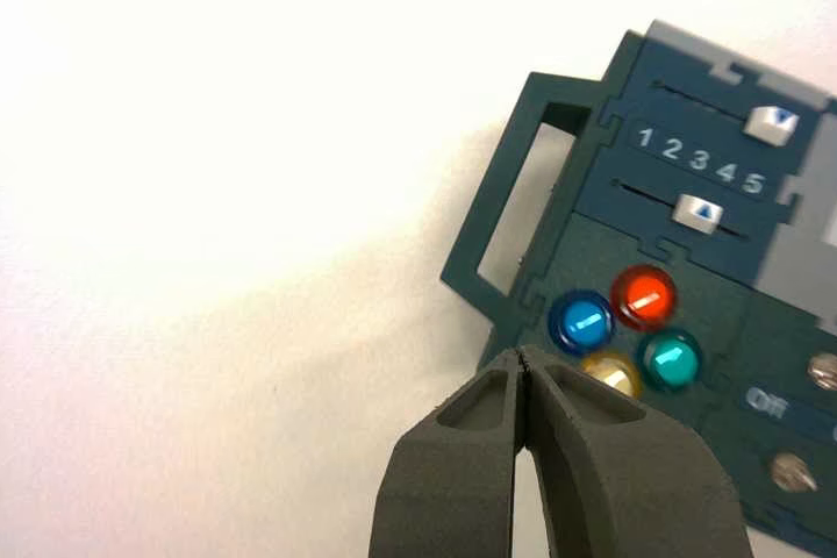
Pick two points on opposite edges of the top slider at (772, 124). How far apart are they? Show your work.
Actual size ≈ 2.3 cm
Opposite edges: (748, 115), (793, 133)
Size in pixels = √((793 − 748)² + (133 − 115)²) = 48 px
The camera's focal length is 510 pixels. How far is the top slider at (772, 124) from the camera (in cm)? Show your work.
Depth = focal length × actual size / size in pixels = 510 × 2.3 / 48 = 24.4 cm
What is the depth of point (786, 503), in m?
0.248
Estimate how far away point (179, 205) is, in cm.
34.2
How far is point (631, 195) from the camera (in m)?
0.256
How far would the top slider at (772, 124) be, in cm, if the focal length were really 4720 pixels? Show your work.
Depth = focal length × actual size / size in pixels = 4720 × 2.3 / 48 = 226.2 cm
